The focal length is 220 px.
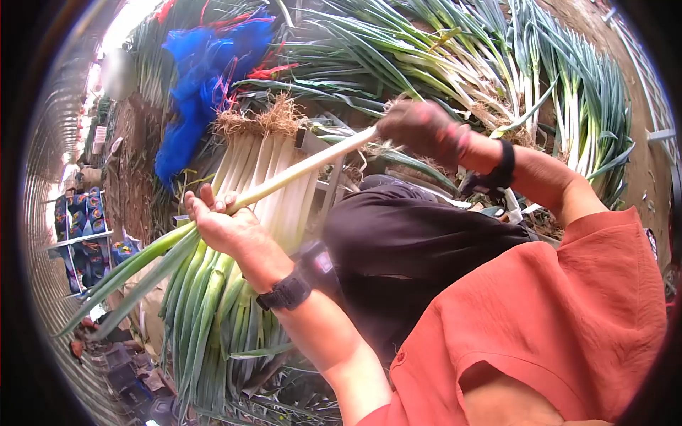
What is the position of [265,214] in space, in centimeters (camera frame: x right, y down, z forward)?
(-17.0, -0.3, 38.9)

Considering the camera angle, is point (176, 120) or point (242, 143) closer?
point (242, 143)

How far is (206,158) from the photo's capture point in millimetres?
828

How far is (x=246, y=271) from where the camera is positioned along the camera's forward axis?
0.700ft

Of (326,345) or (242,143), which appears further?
(242,143)

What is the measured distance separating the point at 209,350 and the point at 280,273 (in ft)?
1.093

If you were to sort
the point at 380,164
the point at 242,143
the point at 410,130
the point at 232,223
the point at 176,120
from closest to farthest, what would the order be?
the point at 232,223, the point at 410,130, the point at 242,143, the point at 380,164, the point at 176,120

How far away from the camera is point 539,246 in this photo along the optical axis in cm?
16.8

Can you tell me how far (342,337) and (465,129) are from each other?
0.315m

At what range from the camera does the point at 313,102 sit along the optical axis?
711 millimetres

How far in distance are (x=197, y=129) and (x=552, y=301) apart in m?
1.200

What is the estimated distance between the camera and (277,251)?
0.243 meters

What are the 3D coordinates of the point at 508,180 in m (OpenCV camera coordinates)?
(0.208, -0.049, 0.241)

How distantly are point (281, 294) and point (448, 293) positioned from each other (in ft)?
0.643

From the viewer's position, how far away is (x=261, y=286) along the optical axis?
0.218 meters

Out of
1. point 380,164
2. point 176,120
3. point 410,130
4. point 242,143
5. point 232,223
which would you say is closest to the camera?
point 232,223

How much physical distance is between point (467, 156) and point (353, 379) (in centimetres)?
31.3

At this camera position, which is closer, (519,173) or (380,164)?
(519,173)

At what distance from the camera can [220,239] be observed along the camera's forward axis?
20.6 cm

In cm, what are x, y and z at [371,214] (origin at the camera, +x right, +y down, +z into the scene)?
(1.9, -0.2, 27.3)

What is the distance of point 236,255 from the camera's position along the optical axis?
212 millimetres

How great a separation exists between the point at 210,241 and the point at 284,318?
4.98 inches

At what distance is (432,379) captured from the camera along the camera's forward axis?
17.3 cm
